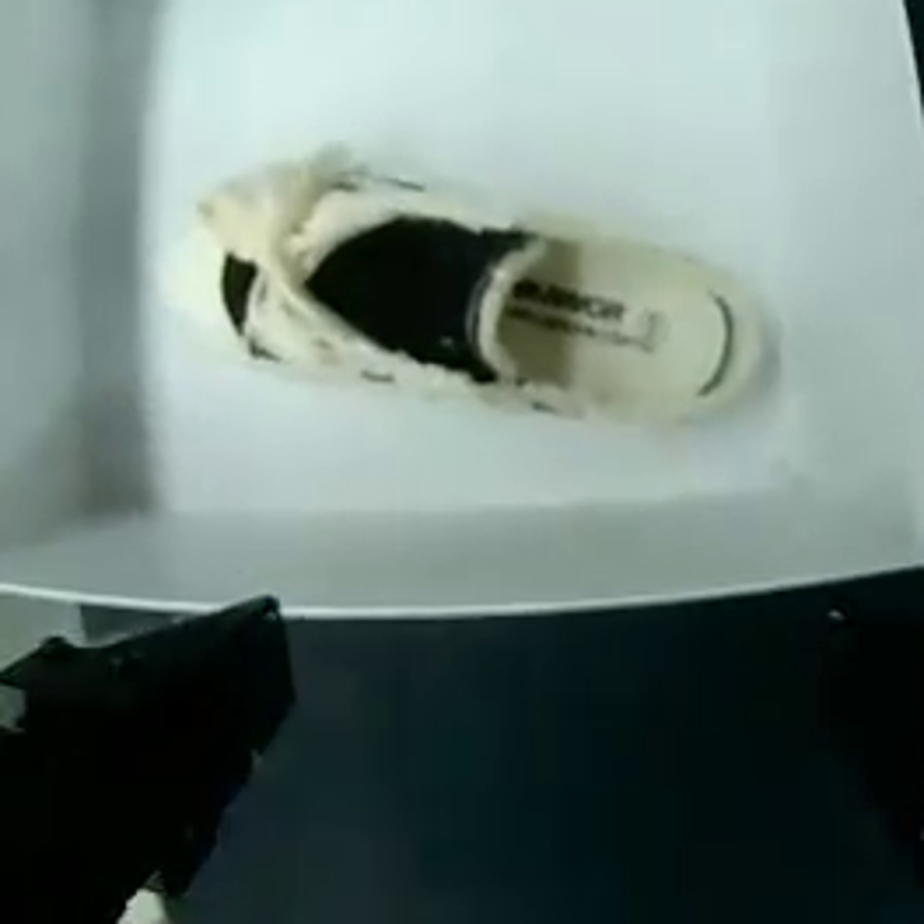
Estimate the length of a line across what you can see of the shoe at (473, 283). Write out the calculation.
True size ≈ 7.0 cm
Edges: (441, 392), (495, 211)
Size in pixels = √((495 - 441)² + (392 - 211)²) = 189 px
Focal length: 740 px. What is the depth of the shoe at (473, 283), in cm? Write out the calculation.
Distance from the camera = focal length × true size / size in pixels = 740 × 7.0 / 189 = 27.4 cm
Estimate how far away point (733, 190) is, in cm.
34.3
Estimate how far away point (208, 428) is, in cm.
34.3
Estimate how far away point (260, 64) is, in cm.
34.0
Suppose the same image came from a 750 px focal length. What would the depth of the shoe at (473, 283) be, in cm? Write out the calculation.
Distance from the camera = focal length × true size / size in pixels = 750 × 7.0 / 189 = 27.8 cm
